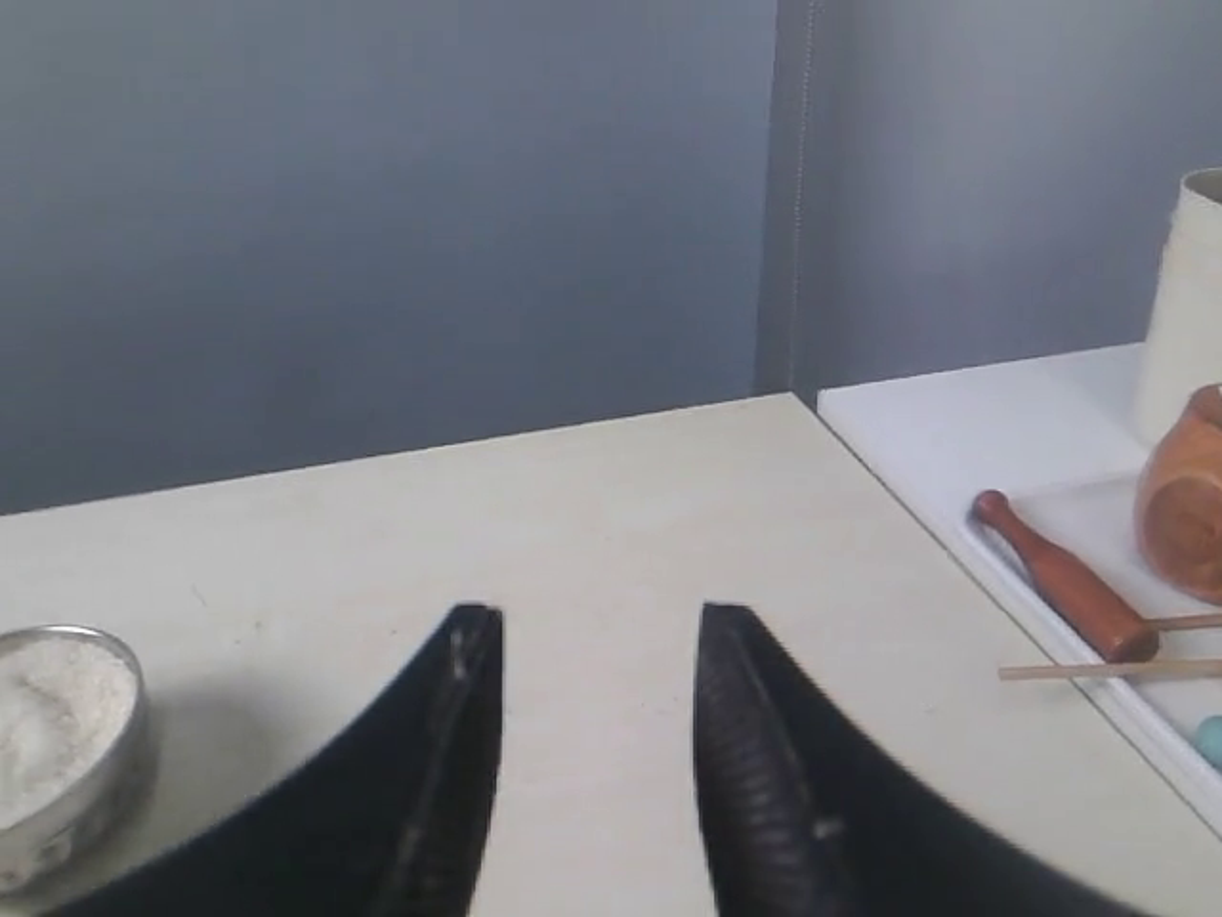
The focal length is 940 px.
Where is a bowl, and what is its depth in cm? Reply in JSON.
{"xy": [52, 822], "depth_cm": 40.9}
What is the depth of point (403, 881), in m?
0.063
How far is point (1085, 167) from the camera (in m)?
1.018
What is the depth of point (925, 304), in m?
1.170
